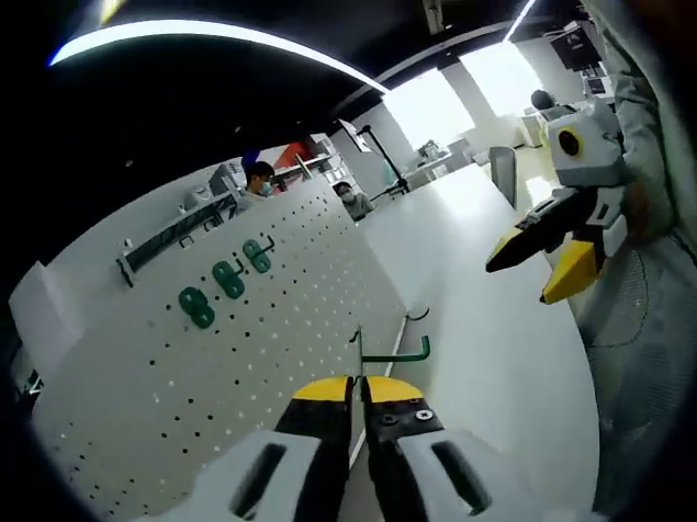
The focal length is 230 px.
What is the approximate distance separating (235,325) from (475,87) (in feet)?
19.806

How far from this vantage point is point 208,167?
2.767 metres

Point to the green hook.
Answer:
[411,358]

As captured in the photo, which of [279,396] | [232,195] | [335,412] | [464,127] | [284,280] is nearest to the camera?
[335,412]

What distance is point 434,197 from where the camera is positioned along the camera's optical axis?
1.313m

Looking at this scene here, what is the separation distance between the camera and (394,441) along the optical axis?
5.1cm

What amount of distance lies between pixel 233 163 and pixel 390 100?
3977mm

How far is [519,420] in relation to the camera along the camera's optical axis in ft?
0.585

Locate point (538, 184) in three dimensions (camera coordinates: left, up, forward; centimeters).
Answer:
(-244.4, 101.3, 213.7)

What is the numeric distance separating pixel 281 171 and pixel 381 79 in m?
3.035

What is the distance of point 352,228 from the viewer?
0.466 meters

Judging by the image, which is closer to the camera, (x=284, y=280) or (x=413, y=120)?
(x=284, y=280)

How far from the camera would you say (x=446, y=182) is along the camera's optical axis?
1504mm

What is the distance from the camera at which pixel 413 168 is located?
371.4 centimetres

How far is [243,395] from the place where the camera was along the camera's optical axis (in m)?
0.197

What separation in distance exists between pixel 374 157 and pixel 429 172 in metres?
1.724

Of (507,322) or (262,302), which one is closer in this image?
(262,302)

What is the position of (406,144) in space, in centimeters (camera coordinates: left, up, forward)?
(-133.8, 273.1, 481.7)
